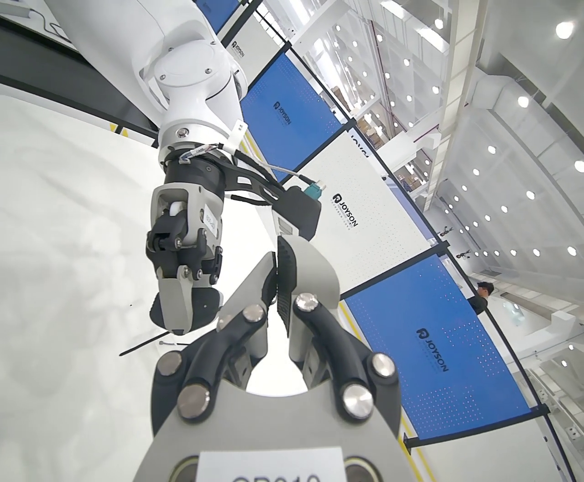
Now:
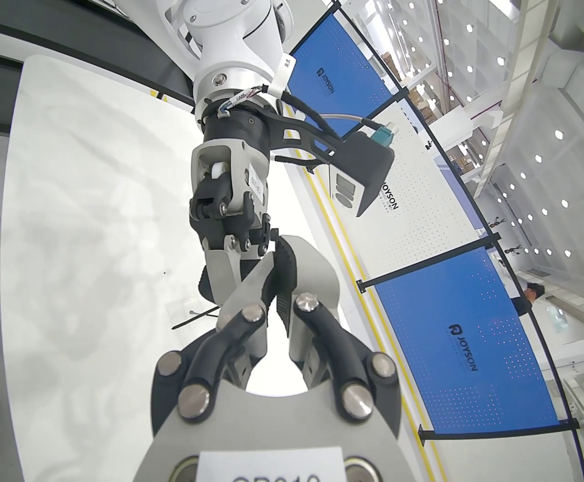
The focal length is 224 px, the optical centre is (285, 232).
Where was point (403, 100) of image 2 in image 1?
[352, 129]
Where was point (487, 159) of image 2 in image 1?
[431, 176]
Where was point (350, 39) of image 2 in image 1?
[301, 76]
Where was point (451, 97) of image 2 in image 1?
[395, 124]
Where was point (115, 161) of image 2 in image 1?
[75, 198]
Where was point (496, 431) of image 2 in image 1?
[475, 429]
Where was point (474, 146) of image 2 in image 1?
[419, 166]
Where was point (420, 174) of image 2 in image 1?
[374, 193]
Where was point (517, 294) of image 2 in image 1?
[472, 294]
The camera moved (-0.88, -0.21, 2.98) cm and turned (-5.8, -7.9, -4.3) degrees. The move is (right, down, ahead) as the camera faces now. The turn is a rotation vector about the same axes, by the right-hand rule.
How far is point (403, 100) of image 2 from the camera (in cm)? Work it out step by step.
Match in image 1: (352, 129)
Lens distortion: small
Without the rotation = (352, 129) rotated by (5.8, 7.9, 4.3) degrees = (402, 100)
Disparity in x = 402 - 403 = -1 px, too small to triangulate
Depth ~ 142.0 cm
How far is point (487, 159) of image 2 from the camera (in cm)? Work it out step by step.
Match in image 1: (431, 176)
Lens distortion: too large to triangulate
Depth ~ 409.7 cm
